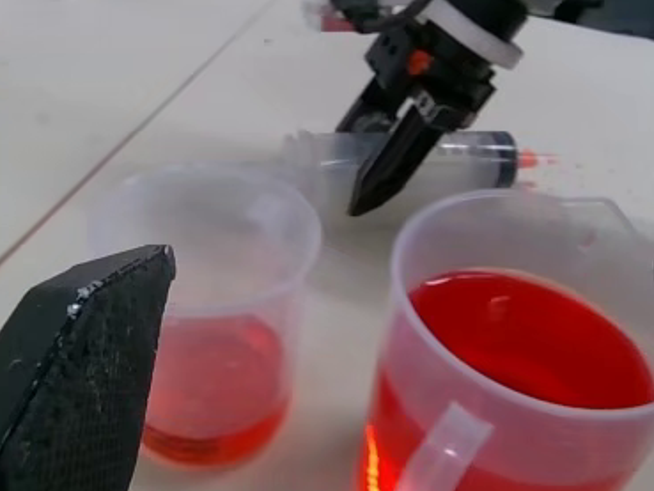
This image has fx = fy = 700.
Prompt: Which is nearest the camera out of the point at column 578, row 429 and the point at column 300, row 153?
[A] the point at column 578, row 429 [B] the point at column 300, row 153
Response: [A]

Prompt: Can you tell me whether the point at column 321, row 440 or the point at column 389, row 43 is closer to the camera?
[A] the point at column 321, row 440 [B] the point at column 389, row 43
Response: [A]

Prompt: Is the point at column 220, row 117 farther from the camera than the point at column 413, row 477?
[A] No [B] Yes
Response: [B]

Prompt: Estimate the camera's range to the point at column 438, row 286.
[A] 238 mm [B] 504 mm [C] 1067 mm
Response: [A]

